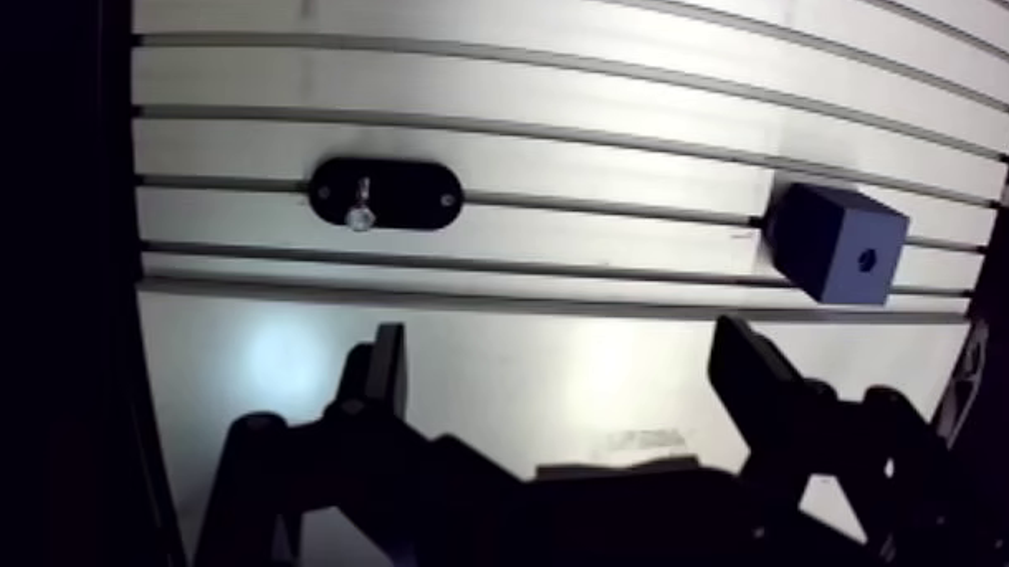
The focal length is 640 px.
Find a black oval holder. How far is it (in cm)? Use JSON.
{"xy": [387, 194], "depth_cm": 41.9}
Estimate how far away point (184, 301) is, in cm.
43.7
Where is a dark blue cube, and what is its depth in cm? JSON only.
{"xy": [839, 243], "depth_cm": 39.3}
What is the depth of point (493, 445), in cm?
50.5
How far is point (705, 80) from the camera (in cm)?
42.1
